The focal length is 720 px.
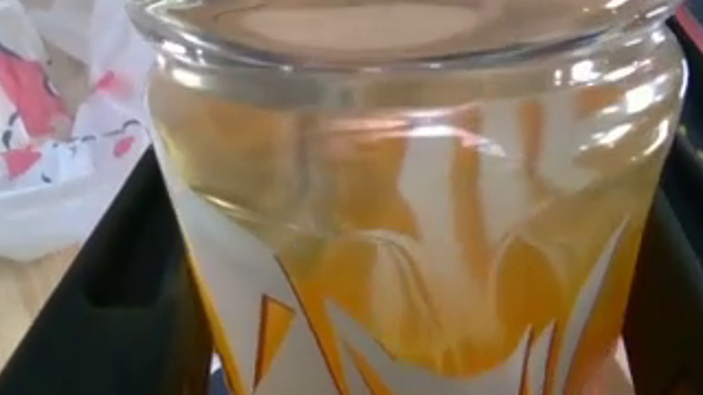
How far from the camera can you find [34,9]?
13.86 inches

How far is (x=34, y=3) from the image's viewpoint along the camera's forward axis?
1.155 feet

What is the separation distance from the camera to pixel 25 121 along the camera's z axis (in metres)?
0.313

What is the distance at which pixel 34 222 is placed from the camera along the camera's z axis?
236 millimetres

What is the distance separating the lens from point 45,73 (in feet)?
1.104

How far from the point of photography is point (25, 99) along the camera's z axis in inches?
12.64
